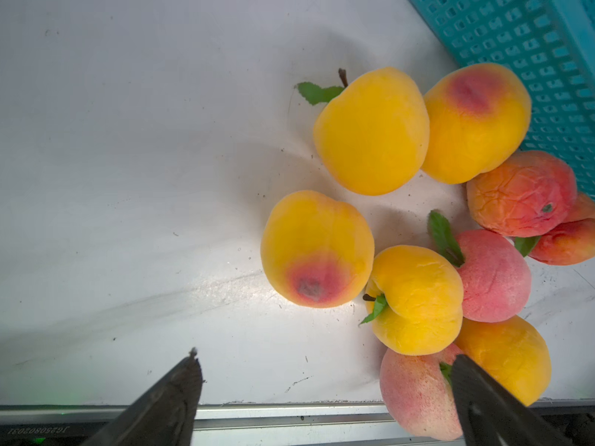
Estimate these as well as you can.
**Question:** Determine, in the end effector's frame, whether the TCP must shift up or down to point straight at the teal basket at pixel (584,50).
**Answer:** up

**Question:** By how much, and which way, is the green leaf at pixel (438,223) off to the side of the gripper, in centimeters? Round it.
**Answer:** 11 to the right

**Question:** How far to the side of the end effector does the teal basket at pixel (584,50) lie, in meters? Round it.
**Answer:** 0.13 to the right

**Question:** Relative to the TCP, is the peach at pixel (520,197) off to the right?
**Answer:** yes

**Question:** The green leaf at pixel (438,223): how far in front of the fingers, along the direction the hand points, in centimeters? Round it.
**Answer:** 15

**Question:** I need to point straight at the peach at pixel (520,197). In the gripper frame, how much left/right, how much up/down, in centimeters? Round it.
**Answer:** 15 to the right, 2 up

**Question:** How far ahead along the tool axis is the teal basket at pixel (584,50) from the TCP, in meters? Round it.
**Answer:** 0.09

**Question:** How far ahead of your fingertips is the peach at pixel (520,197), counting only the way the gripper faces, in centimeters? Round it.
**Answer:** 11

